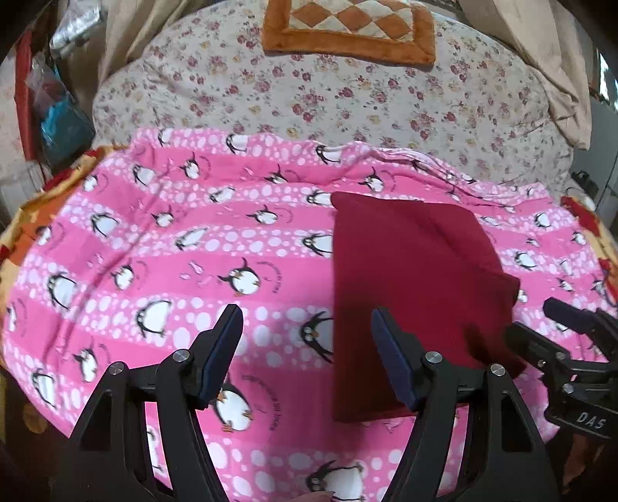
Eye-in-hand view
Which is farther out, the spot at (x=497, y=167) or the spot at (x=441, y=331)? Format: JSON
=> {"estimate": "spot at (x=497, y=167)"}
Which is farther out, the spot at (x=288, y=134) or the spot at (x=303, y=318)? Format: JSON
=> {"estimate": "spot at (x=288, y=134)"}
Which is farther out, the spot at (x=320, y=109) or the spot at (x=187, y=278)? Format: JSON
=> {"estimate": "spot at (x=320, y=109)"}
